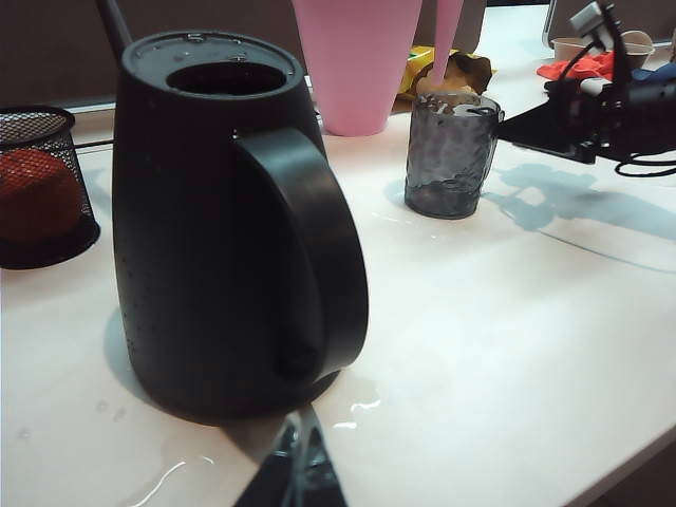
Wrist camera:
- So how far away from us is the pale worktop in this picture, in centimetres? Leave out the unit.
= 31.3
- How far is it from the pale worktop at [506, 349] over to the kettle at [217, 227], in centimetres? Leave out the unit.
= 20.6
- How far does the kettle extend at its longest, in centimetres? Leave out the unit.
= 20.3
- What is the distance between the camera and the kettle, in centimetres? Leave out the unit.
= 20.5
